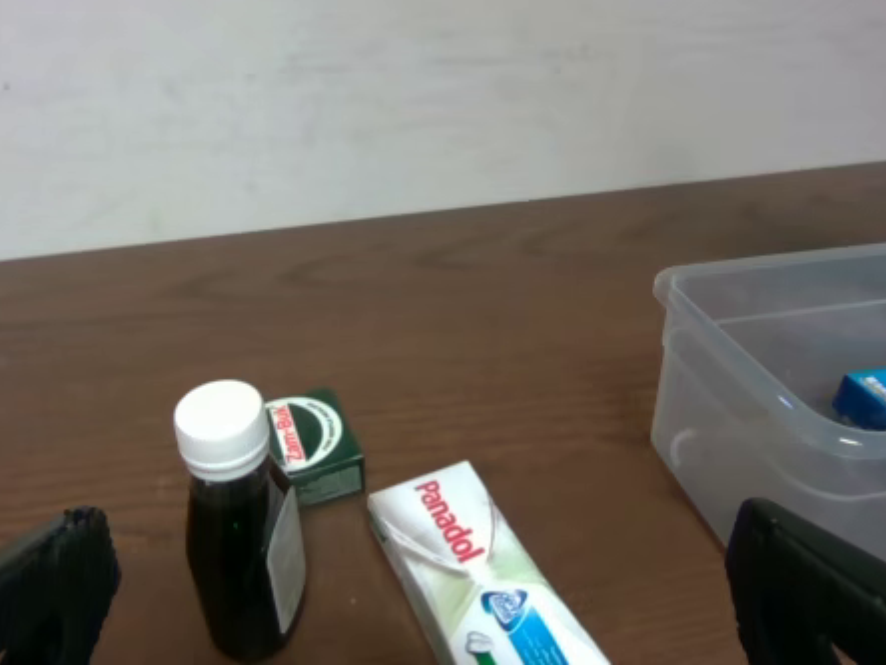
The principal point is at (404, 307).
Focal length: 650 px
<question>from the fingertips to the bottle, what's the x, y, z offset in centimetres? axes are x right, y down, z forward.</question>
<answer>(-5.4, 4.7, 12.4)</answer>
